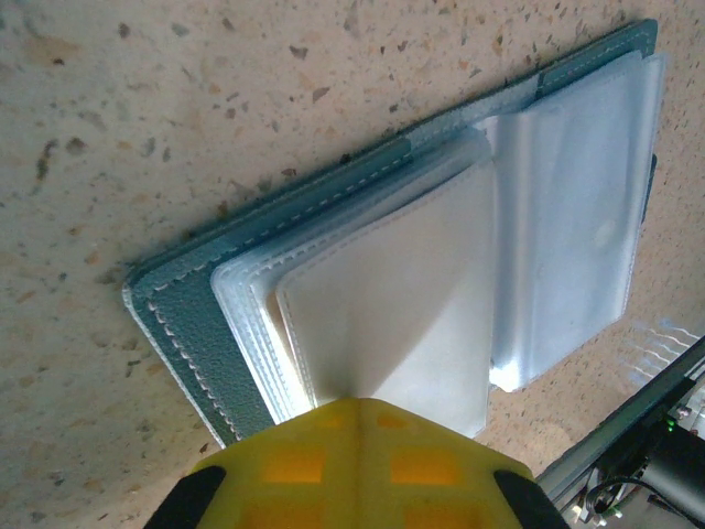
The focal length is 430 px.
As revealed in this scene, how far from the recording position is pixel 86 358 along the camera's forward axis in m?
0.068

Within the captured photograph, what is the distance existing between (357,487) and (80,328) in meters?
0.048

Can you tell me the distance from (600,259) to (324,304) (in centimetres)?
10.9

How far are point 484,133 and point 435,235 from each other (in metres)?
0.027

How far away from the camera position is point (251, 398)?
0.086m

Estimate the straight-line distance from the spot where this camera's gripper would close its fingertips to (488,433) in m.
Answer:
0.108

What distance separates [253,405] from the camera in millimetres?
87

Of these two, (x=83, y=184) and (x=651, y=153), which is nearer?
(x=83, y=184)

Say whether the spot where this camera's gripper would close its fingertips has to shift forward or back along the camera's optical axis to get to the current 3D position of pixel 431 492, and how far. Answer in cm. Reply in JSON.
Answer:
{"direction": "back", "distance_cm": 3.4}

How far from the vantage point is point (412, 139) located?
0.288ft

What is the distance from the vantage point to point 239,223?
0.072 metres

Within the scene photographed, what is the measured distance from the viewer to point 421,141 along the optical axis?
8.9 cm

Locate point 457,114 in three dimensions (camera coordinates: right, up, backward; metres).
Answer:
(0.023, 0.032, -0.092)

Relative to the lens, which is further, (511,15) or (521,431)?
(521,431)

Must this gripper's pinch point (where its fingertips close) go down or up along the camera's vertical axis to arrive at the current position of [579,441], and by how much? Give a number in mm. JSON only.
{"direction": "down", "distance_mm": 81}

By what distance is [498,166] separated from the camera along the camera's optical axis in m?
0.101

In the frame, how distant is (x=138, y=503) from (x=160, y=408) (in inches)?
0.88

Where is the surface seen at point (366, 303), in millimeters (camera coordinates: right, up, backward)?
(3, -8, -85)

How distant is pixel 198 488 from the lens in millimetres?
60

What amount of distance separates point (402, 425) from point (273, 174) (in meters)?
0.051

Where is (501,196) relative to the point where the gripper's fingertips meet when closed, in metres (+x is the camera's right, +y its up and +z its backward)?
(0.035, 0.051, -0.012)

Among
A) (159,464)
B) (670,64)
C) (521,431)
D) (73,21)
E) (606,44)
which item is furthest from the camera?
(521,431)

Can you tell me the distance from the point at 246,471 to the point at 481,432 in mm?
134

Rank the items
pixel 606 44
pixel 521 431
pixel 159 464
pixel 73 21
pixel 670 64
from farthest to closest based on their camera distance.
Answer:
pixel 521 431 > pixel 670 64 > pixel 606 44 > pixel 159 464 > pixel 73 21

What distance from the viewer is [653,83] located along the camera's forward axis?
12.0 cm

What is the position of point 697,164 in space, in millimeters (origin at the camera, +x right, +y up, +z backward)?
(170, 49, -209)

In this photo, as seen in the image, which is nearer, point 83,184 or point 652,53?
point 83,184
